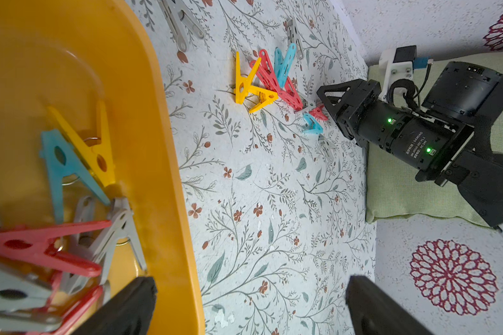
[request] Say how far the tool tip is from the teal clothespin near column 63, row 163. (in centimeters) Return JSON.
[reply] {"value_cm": 14.0}
